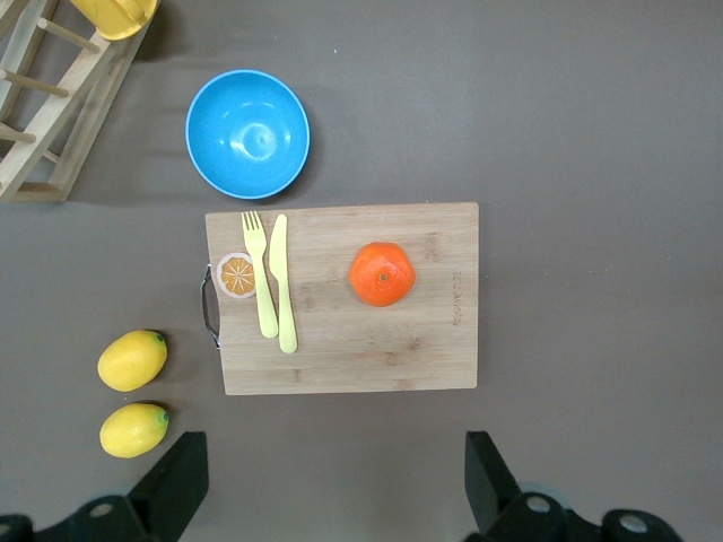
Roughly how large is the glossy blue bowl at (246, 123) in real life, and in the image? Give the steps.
True span ≈ 13.4 cm
Edges: (247, 70), (247, 198)
Span in the image = 198 - 70 = 128 px
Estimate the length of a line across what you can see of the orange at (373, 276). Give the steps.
True span ≈ 7.0 cm
Edges: (353, 288), (408, 258)
Span in the image = √((408 - 353)² + (288 - 258)²) = 63 px
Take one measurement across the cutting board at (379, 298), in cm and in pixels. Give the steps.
True span ≈ 32.3 cm
Edges: (218, 305), (476, 294)
Span in the image = √((476 - 218)² + (305 - 294)²) = 258 px
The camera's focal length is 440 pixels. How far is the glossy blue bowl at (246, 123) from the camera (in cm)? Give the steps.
Depth = focal length × true span / span in the image = 440 × 13.4 / 128 = 46.1 cm
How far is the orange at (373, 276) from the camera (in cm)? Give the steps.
Depth = focal length × true span / span in the image = 440 × 7.0 / 63 = 48.9 cm
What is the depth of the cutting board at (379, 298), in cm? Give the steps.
Depth = focal length × true span / span in the image = 440 × 32.3 / 258 = 55.1 cm
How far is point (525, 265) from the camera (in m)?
0.547
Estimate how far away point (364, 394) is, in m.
0.581
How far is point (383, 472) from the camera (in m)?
0.603
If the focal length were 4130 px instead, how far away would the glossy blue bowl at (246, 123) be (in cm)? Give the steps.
Depth = focal length × true span / span in the image = 4130 × 13.4 / 128 = 432.4 cm
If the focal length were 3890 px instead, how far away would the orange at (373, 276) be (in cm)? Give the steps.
Depth = focal length × true span / span in the image = 3890 × 7.0 / 63 = 432.2 cm
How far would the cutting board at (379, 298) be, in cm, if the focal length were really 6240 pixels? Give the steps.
Depth = focal length × true span / span in the image = 6240 × 32.3 / 258 = 781.2 cm
